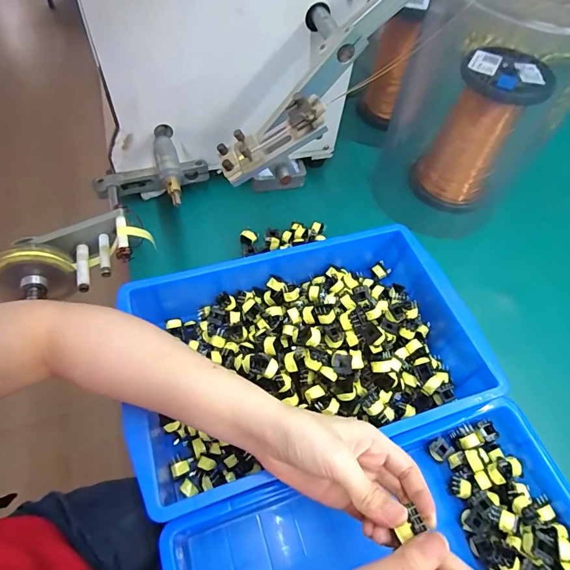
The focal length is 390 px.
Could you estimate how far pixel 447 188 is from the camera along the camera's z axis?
630mm

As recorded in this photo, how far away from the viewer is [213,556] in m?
0.359

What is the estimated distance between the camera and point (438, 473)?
41.4 cm

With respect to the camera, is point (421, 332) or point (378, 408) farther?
point (421, 332)

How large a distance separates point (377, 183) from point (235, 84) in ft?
0.930

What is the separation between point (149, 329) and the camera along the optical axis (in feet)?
1.076

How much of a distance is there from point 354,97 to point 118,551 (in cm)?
84.8

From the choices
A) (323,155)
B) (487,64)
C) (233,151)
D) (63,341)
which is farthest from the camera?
(323,155)

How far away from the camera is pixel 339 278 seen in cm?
48.2

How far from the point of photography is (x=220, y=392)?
0.301 meters

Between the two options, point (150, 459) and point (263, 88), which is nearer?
point (150, 459)

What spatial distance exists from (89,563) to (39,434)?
2.803 ft

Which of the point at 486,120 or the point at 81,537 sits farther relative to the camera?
the point at 486,120

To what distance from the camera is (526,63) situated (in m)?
0.513

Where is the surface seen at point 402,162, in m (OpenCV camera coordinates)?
(0.190, -0.197, 0.624)

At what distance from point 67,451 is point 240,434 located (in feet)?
3.618

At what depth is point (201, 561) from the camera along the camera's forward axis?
35.5 centimetres

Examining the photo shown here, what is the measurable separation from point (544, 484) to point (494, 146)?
441 millimetres

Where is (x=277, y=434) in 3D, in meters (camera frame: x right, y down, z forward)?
(-0.005, 0.108, 0.278)

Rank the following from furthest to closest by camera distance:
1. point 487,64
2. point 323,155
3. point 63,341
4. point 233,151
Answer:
point 323,155, point 487,64, point 233,151, point 63,341

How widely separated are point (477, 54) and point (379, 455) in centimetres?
52.5

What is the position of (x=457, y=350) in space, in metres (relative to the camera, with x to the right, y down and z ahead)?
(0.203, 0.077, 0.456)

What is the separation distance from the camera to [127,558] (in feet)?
1.488
